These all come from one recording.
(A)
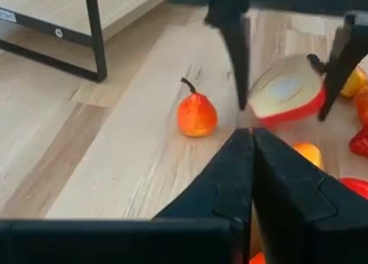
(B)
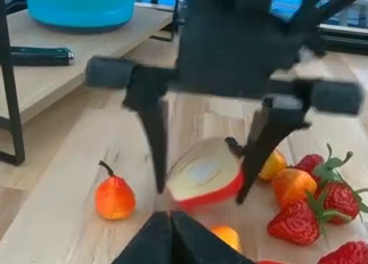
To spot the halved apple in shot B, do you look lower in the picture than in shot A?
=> Yes
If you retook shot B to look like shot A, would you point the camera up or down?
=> Down
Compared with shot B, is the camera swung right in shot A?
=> No
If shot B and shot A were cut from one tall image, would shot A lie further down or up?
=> Down
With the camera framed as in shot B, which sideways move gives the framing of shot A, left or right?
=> Left
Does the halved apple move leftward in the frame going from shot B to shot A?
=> No
